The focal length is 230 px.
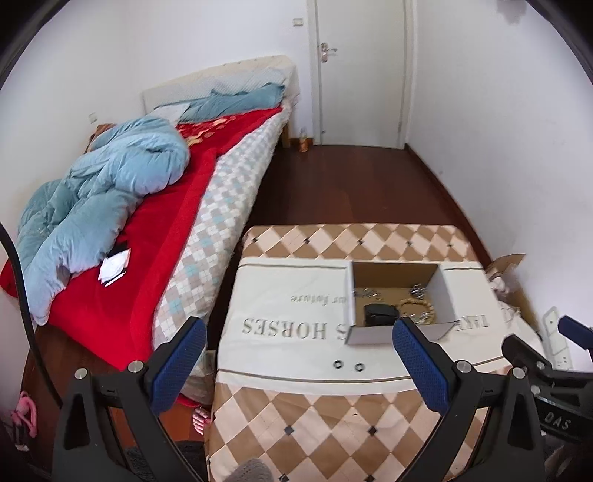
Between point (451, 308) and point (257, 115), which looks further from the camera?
point (257, 115)

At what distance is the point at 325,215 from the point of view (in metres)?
1.30

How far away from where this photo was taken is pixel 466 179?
108.0 centimetres

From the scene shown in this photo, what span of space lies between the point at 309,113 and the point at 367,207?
1.19 m

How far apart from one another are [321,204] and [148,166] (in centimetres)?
102.5

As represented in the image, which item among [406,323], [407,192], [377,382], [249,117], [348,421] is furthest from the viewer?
[407,192]

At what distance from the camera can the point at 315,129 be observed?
1.98m

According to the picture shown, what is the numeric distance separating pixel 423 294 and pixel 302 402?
29.3 centimetres

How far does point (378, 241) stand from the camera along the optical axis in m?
0.50

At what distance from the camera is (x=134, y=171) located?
0.53 metres

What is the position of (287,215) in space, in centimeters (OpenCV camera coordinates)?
(-6.5, -20.6, 130.8)

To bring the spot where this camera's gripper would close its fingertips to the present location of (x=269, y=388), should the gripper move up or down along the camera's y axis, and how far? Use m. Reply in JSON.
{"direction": "down", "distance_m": 0.172}

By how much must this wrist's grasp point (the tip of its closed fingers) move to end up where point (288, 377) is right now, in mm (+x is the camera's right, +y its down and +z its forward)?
(-15, 158, 180)

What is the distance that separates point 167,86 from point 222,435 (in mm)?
2569

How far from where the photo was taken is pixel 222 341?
0.35 metres

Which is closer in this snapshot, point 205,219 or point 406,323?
point 406,323

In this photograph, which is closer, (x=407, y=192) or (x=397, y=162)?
(x=407, y=192)

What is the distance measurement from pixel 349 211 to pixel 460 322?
104.3cm

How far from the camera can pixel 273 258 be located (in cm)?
48.3

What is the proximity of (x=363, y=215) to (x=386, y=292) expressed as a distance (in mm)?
948

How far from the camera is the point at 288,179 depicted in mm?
1616

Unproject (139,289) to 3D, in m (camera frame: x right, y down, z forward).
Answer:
(-0.314, 0.076, 0.366)

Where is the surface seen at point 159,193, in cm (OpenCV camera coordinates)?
(-45.9, -19.3, 63.8)

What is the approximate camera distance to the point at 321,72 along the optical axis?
1.54 m

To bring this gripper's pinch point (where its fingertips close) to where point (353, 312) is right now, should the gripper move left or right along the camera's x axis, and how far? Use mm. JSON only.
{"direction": "right", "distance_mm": 78}

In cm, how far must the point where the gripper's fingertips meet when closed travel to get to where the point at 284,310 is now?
27.4

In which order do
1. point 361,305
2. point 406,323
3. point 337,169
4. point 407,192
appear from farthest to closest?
1. point 337,169
2. point 407,192
3. point 361,305
4. point 406,323
